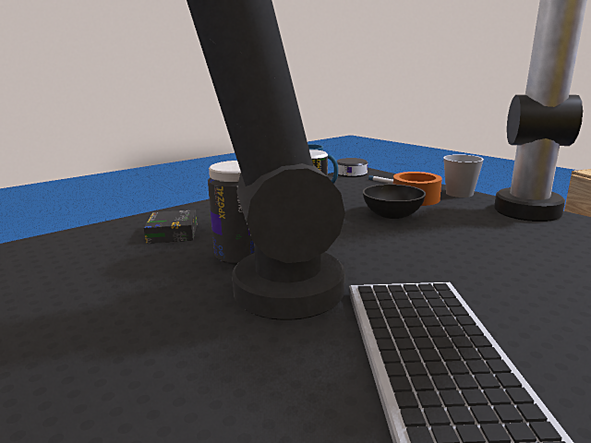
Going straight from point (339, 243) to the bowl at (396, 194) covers 0.23 m.
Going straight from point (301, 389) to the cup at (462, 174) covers 0.68 m.
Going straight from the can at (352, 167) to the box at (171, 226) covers 0.55 m.
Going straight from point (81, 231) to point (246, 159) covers 0.47 m.
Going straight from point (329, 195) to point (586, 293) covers 0.36 m.
